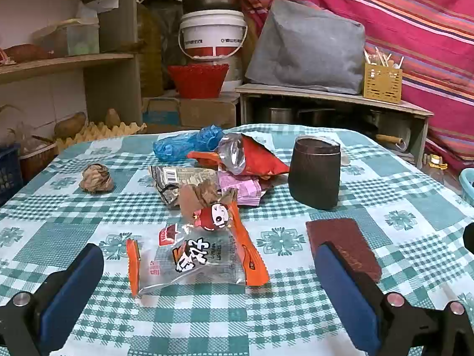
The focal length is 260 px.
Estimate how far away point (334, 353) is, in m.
0.12
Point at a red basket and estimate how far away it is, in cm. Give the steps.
Pixel: (197, 81)
Edge pixels: (173, 81), (223, 81)
Span in the image = 223 - 173 = 50 px
True span: about 18.4 cm
Distance from the camera = focal length * true span / span in the image = 260 * 18.4 / 50 = 95.7 cm
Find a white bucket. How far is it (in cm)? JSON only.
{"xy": [213, 34], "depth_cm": 97.3}
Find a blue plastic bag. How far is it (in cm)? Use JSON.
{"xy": [169, 149], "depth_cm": 41.3}
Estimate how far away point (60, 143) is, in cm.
74.1
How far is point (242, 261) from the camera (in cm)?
17.9
